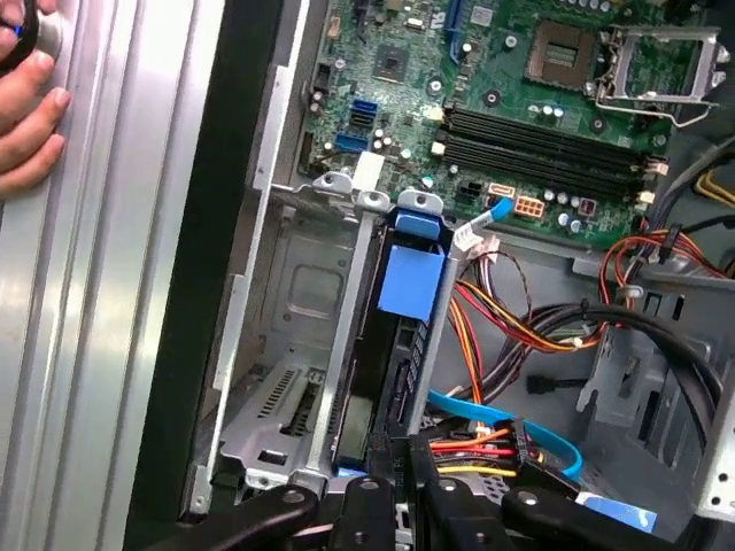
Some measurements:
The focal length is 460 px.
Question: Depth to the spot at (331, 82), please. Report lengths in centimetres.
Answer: 30.7 cm

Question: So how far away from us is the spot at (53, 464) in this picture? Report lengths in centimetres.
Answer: 35.4 cm

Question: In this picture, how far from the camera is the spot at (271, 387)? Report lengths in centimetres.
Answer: 28.1 cm

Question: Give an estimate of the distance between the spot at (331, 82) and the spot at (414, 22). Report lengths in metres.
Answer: 0.069 m

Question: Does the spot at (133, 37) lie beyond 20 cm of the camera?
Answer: yes

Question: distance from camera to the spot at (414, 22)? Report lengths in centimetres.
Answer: 30.5 cm

